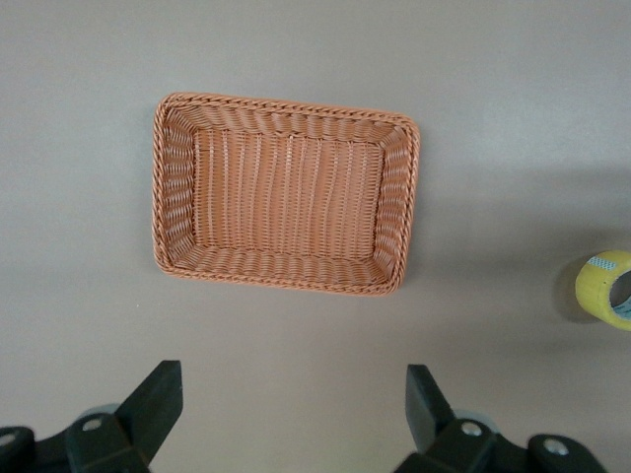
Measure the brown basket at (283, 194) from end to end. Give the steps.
Actual size ~ 34.4 cm
Endpoints: (153, 181), (413, 206)
Apparent size = sqrt((413 - 153)**2 + (206 - 181)**2) = 261 px
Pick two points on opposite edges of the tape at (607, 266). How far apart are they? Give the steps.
Actual size ~ 10.1 cm
Endpoints: (603, 252), (603, 320)
Apparent size = 320 - 252 = 68 px
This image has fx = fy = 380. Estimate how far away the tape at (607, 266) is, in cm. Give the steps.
Distance from the camera = focal length * actual size / apparent size = 380 * 10.1 / 68 = 56.4 cm
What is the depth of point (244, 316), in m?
0.600
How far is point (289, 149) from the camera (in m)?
0.548
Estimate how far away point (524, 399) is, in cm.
62.7
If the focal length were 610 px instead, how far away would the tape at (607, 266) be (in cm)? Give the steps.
Distance from the camera = focal length * actual size / apparent size = 610 * 10.1 / 68 = 90.6 cm
